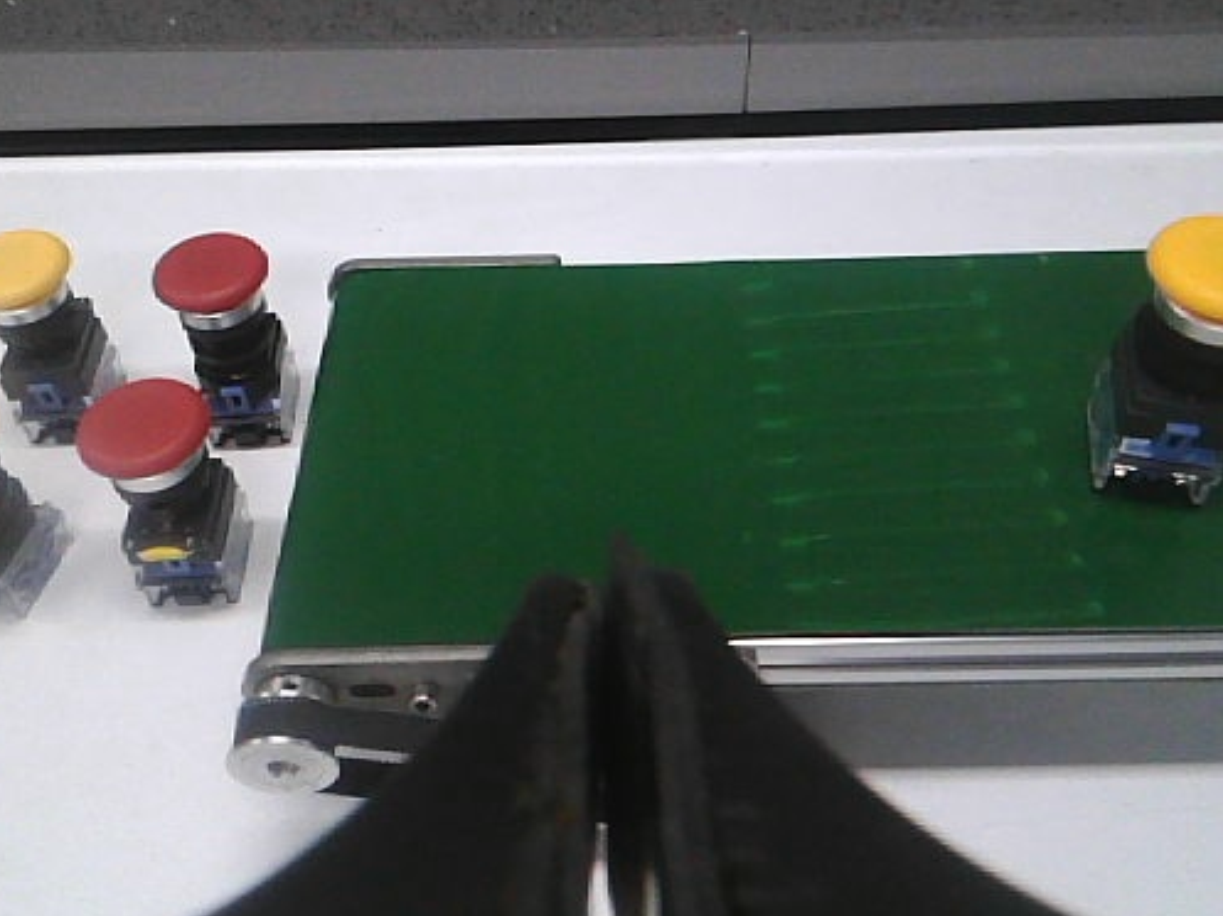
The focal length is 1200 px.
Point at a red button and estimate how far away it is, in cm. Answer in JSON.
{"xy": [210, 274], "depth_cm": 40.8}
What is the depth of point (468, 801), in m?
0.076
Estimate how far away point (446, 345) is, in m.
0.389
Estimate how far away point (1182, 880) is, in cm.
33.4
